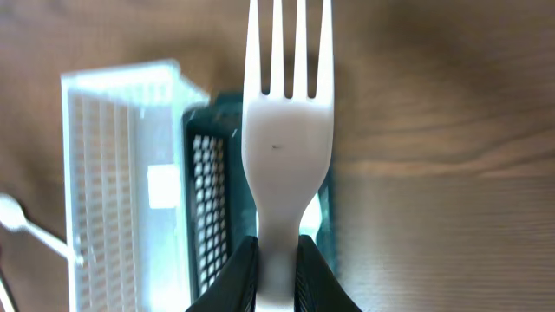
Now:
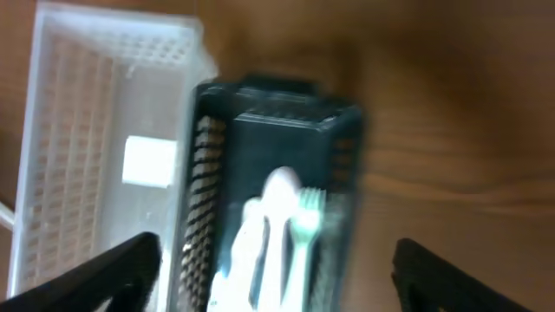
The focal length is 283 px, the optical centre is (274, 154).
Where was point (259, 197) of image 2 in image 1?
hidden
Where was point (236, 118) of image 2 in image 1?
[233, 133]
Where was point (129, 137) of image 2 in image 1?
[148, 167]
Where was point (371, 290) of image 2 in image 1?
[387, 272]
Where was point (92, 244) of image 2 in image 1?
[134, 265]
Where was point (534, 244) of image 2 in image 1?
[548, 201]
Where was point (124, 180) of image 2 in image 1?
[151, 205]
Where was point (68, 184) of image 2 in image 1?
[105, 214]
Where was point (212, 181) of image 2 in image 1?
[217, 191]
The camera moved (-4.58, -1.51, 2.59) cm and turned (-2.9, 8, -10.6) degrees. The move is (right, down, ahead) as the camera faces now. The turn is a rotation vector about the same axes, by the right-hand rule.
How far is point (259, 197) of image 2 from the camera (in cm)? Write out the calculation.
In image 1: hidden, so can't triangulate
Depth ~ 28.1 cm
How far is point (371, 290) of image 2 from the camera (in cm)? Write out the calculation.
In image 1: (387, 272)
Lens distortion: small
With the camera's turn undone = (387, 272) rotated by (2.9, -8, 10.6) degrees = (321, 265)
Parallax in x = 321 - 371 = -50 px
Pixels from centre = 321 - 274 = 47 px
Depth = (focal length * move right - pixels from centre * move ahead) / parallax = (283 * (-4.58) - 47 * 2.59) / (-50) = (-1296.14 - 121.73) / (-50) = -1417.87 / (-50) = 28.4 cm
